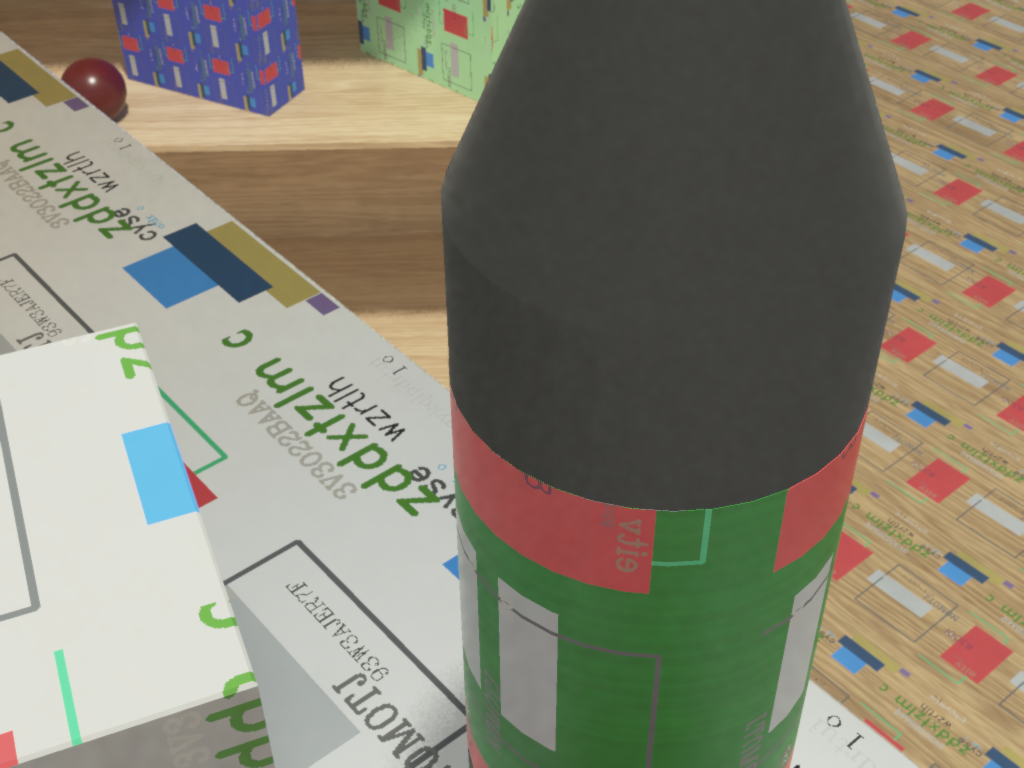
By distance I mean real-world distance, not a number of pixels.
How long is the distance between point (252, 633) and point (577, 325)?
0.224 metres

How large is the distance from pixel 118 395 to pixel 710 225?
0.667 ft

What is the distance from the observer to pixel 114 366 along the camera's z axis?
0.353 metres

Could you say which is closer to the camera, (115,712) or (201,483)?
(115,712)

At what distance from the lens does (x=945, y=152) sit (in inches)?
88.65

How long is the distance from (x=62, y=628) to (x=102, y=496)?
0.129 ft

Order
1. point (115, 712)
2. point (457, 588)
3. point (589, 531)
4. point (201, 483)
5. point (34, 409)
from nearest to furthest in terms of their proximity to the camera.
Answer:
point (589, 531) < point (115, 712) < point (34, 409) < point (457, 588) < point (201, 483)

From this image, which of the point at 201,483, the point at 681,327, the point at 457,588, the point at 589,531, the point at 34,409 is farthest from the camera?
the point at 201,483

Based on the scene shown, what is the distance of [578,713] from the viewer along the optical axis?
0.841 ft

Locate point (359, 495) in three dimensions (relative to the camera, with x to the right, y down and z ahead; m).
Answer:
(-0.049, 0.036, 0.431)

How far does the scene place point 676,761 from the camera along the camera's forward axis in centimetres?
26.2

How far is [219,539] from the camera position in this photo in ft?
1.368

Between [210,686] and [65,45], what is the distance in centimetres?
116.8

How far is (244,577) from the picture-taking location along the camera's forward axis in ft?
1.329

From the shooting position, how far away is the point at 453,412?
0.243 m

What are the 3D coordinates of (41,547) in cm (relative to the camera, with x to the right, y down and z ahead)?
(-10.6, 3.7, 30.5)

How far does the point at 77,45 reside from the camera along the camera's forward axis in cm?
131.1

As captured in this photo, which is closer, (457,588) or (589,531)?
(589,531)

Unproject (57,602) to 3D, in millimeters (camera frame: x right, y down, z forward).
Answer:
(-98, 47, 292)

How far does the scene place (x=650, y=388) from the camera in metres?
0.201

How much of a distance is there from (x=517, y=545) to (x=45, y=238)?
1.216 feet

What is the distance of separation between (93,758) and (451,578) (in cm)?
15.0
